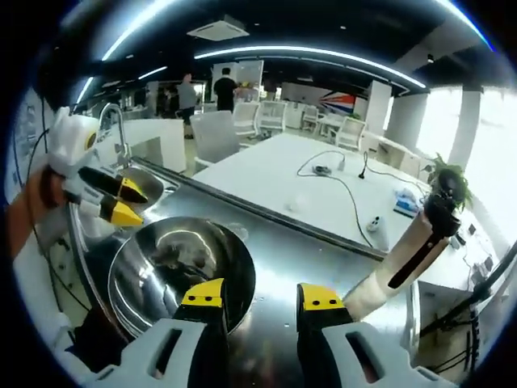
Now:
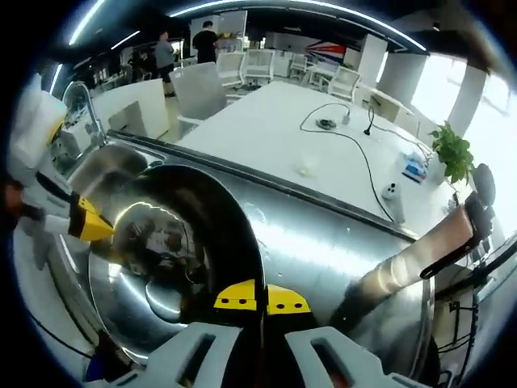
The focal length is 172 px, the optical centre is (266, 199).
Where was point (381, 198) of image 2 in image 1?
[366, 231]
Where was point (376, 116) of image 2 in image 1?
[373, 161]
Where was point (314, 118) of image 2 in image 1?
[311, 165]
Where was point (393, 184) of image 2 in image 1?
[377, 217]
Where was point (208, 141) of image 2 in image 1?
[215, 179]
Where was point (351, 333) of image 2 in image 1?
hidden
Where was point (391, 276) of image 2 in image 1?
[364, 292]
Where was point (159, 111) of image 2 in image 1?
[178, 150]
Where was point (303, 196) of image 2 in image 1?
[282, 222]
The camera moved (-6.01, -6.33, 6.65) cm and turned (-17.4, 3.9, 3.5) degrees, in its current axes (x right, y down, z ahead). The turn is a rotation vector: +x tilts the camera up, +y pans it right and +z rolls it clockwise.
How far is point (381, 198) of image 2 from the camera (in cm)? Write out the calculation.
Same point in image 1: (366, 231)
Lens distortion: too large to triangulate
Depth ≈ 42.4 cm
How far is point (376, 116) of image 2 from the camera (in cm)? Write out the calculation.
Same point in image 1: (373, 161)
Lens distortion: too large to triangulate
Depth ≈ 97.8 cm
